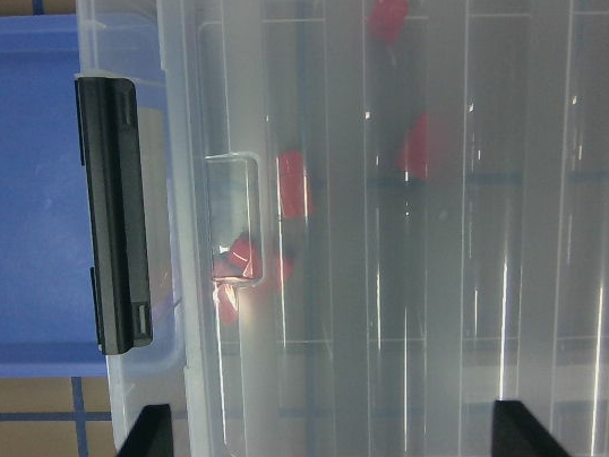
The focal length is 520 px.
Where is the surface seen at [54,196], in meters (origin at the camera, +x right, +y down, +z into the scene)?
(-0.238, -0.031, 0.493)

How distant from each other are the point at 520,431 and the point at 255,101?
396 millimetres

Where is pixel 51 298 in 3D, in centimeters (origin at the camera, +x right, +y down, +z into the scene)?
(-24.9, 6.9, 51.1)

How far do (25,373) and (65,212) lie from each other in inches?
6.42

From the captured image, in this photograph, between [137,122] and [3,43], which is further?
[3,43]

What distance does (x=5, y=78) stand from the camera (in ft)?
1.553

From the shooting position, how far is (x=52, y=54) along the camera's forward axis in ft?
1.540

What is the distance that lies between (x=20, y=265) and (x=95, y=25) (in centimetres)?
29.6

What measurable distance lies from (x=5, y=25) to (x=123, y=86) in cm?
21.3

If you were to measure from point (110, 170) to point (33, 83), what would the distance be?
0.226m

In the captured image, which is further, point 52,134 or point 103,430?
point 103,430

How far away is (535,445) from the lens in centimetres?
12.2

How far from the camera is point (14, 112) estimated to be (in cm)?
47.9

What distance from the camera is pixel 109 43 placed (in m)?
0.323

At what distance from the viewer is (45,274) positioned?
507mm

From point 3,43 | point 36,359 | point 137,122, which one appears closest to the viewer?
point 137,122

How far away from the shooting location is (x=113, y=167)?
12.56 inches

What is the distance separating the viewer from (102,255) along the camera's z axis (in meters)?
0.323

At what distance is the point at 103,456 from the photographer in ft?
1.784

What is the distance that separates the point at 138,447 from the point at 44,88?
0.445 metres

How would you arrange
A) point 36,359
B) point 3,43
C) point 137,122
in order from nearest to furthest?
point 137,122, point 3,43, point 36,359

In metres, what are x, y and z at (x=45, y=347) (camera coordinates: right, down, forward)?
(-0.257, 0.119, 0.515)
